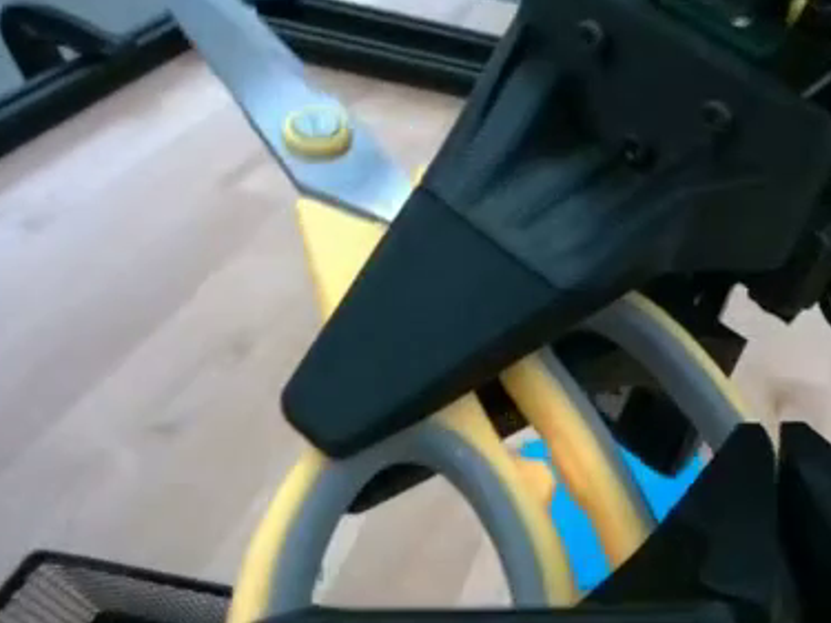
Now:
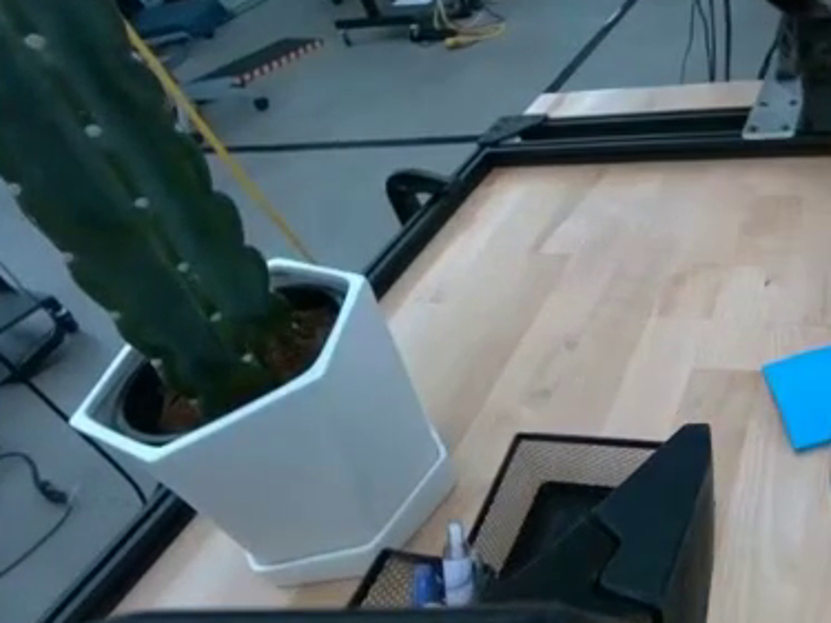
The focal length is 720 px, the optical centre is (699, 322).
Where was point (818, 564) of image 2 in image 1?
out of view
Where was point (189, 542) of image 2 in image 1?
out of view
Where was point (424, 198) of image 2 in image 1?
[69, 53]
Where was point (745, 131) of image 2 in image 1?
hidden
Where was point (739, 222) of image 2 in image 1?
hidden
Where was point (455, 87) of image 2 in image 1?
out of view
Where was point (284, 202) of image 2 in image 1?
out of view
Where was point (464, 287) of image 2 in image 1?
[91, 213]
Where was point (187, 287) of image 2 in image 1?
out of view
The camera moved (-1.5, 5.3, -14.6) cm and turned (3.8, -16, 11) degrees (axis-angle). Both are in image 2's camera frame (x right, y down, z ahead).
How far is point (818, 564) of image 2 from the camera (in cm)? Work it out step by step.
In image 1: out of view, so can't triangulate
Depth ≈ 36.6 cm
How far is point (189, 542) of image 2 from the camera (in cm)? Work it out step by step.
In image 1: out of view, so can't triangulate
Depth ≈ 44.9 cm
